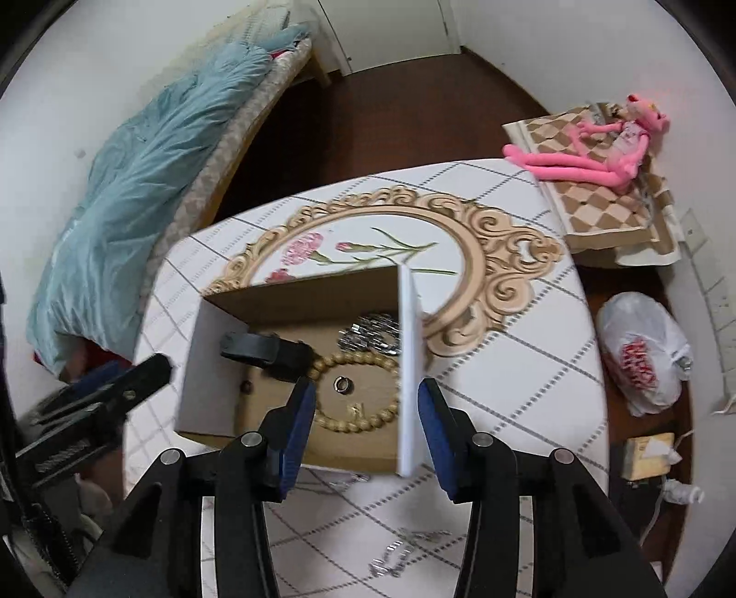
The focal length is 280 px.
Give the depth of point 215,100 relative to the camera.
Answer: 53.7cm
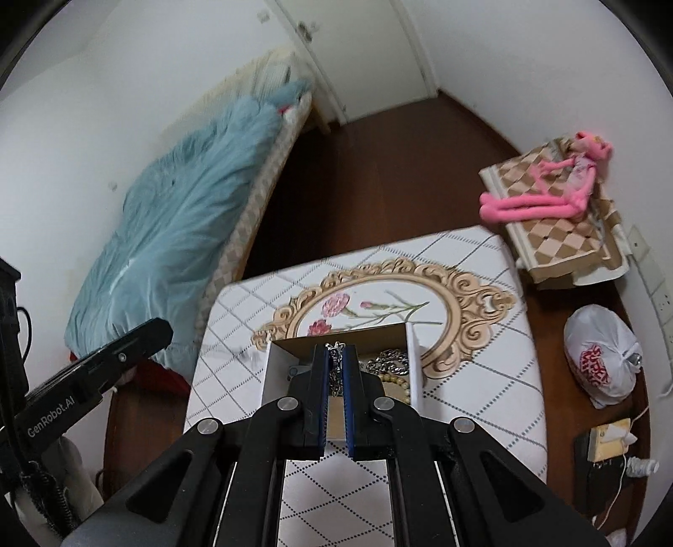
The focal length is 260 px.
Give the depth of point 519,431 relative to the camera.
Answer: 19.5cm
